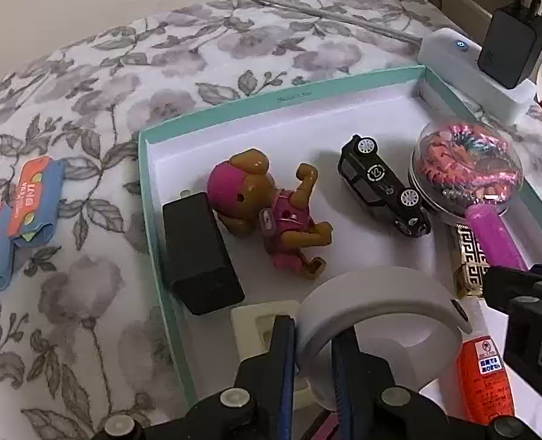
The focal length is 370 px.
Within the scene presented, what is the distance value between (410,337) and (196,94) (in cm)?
26.8

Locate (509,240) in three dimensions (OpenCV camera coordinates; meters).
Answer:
(0.115, 0.009, 0.152)

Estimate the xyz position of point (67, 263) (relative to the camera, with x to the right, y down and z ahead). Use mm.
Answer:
(-139, 28, 224)

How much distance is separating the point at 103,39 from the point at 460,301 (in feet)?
1.492

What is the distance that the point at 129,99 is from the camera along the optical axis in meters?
0.310

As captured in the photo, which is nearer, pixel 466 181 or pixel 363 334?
pixel 363 334

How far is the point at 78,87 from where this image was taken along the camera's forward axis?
1.086 feet

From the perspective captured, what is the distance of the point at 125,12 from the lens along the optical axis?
396 millimetres

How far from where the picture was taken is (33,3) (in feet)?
1.113

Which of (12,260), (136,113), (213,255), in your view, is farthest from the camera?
(136,113)

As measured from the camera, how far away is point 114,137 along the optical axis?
283mm

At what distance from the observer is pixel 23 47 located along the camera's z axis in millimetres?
374

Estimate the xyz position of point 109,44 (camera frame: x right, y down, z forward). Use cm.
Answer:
(-19.4, -20.5, 37.3)

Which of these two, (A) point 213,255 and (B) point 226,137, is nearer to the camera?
(A) point 213,255

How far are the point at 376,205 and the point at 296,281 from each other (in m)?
0.062

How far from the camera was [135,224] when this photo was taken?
0.236 m

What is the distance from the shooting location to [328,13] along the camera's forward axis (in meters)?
0.367

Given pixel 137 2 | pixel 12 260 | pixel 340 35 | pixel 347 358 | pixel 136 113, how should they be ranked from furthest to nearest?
pixel 137 2 → pixel 340 35 → pixel 136 113 → pixel 12 260 → pixel 347 358

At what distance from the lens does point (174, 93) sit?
307mm

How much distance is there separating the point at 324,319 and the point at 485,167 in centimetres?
14.9

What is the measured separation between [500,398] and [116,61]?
0.431m

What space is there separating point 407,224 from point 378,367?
0.123 meters
